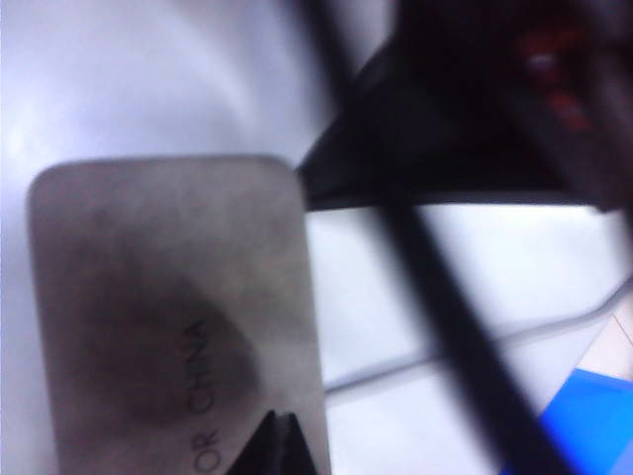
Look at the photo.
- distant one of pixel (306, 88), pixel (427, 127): pixel (306, 88)
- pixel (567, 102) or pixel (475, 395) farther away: pixel (475, 395)
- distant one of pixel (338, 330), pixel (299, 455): pixel (338, 330)
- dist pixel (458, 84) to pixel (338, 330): 10 centimeters
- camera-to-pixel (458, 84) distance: 9 centimeters
